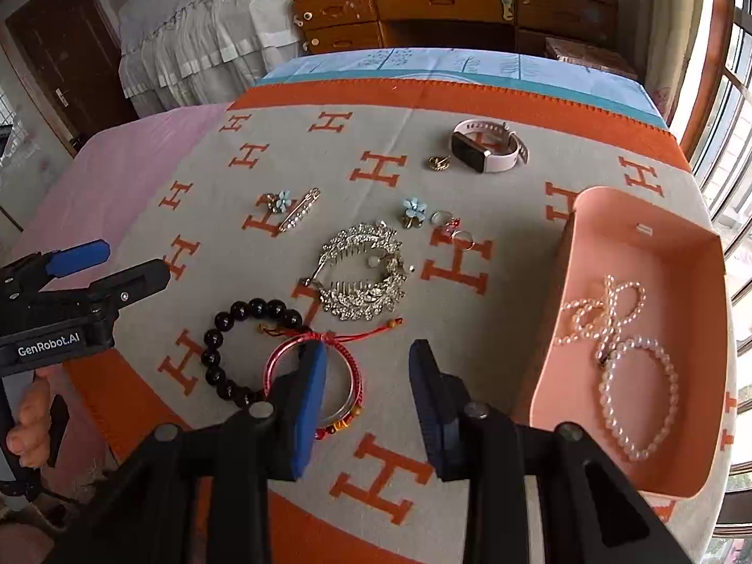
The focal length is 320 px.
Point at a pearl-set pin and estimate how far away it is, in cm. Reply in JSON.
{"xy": [302, 213], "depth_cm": 27.2}
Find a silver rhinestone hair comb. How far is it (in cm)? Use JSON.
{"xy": [360, 270], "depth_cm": 23.1}
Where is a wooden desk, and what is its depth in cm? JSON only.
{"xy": [445, 17], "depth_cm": 83.7}
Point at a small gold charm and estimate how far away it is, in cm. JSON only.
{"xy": [439, 162], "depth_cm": 26.6}
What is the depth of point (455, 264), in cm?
21.6
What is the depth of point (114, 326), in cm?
25.8
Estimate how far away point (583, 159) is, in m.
0.244
